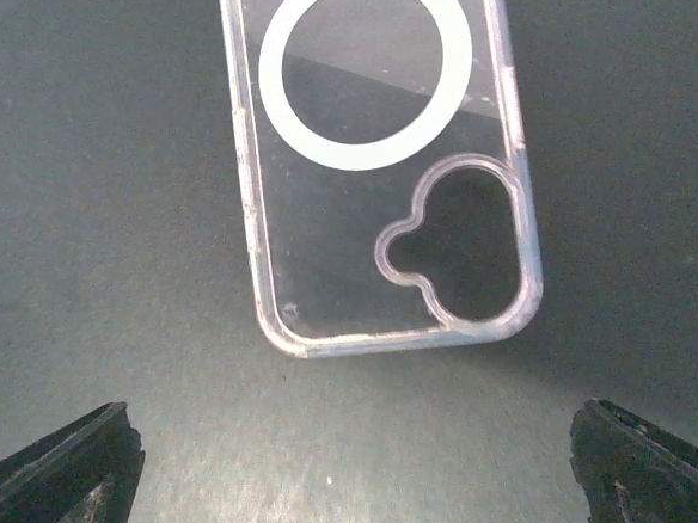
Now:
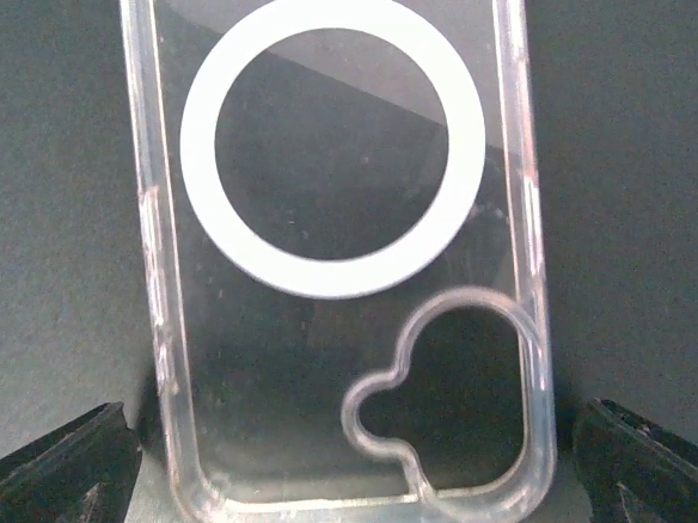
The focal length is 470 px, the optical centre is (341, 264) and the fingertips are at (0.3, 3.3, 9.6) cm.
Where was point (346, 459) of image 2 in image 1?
[381, 298]
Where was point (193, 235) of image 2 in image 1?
[268, 136]
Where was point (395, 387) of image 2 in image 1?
[412, 230]
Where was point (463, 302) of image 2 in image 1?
[461, 165]
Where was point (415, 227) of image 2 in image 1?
[421, 113]
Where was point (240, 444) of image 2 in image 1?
[304, 283]
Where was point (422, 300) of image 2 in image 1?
[430, 166]
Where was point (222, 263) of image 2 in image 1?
[289, 152]
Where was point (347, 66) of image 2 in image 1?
[369, 8]
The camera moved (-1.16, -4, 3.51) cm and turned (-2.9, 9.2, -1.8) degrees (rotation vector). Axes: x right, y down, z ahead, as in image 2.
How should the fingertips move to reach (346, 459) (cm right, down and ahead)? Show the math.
Match in image 1: (381, 298)
Lens distortion: small
With the camera's turn undone = (381, 298) rotated by (2.9, -9.2, 1.8) degrees = (305, 274)
Disparity in y = 274 - 459 = -185 px
Pixels from centre = 274 - 264 = 10 px
Depth = (focal length * move down - pixels from centre * move ahead) / disparity = (470 * (-4) - 10 * 3.51) / (-185) = (-1880 - 35.1) / (-185) = -1915.1 / (-185) = 10.4 cm
Right of the camera = (x - centre x) * depth / focal length = (346 - 341) * 10.4 / 470 = 0.1 cm
Down from the camera = (y - centre y) * depth / focal length = (459 - 264) * 10.4 / 470 = 4.3 cm
From the fingertips = (right, down, depth) - fingertips = (0.1, 4.3, 10.4) - (0.3, 3.3, 9.6) = (-0.2, 1.0, 0.8) cm
Between the fingers? maybe
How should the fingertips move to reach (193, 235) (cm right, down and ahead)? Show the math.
Match in image 1: (268, 136)
Lens distortion: small
With the camera's turn undone = (268, 136) rotated by (2.9, -9.2, 1.8) degrees = (191, 101)
Disparity in y = 101 - 235 = -134 px
Pixels from centre = 101 - 264 = -163 px
Depth = (focal length * move down - pixels from centre * move ahead) / disparity = (470 * (-4) - (-163) * 3.51) / (-134) = (-1880 - (-572.13)) / (-134) = -1307.87 / (-134) = 9.8 cm
Right of the camera = (x - centre x) * depth / focal length = (193 - 341) * 9.8 / 470 = -3.1 cm
Down from the camera = (y - centre y) * depth / focal length = (235 - 264) * 9.8 / 470 = -0.6 cm
From the fingertips = (right, down, depth) - fingertips = (-3.1, -0.6, 9.8) - (0.3, 3.3, 9.6) = (-3.4, -3.9, 0.2) cm
Between the fingers? no
